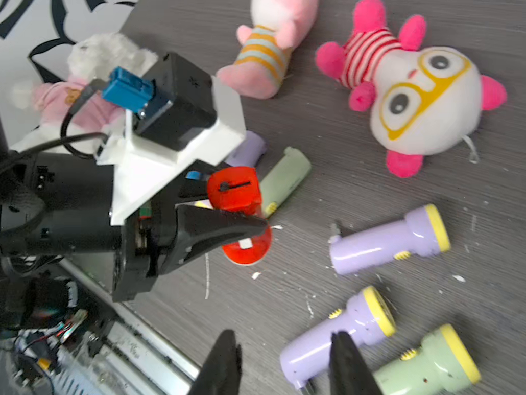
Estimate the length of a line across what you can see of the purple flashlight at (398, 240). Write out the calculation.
Actual size ≈ 11.9 cm
Edges: (331, 263), (444, 225)
Apparent size = √((444 − 331)² + (263 − 225)²) = 119 px
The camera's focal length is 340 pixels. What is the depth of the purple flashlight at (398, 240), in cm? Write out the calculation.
Depth = focal length × actual size / apparent size = 340 × 11.9 / 119 = 34.0 cm
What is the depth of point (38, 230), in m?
0.176
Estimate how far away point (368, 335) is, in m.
0.323
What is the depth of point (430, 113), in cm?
33.6
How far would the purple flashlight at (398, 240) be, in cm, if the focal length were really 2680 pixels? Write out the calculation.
Depth = focal length × actual size / apparent size = 2680 × 11.9 / 119 = 268.0 cm
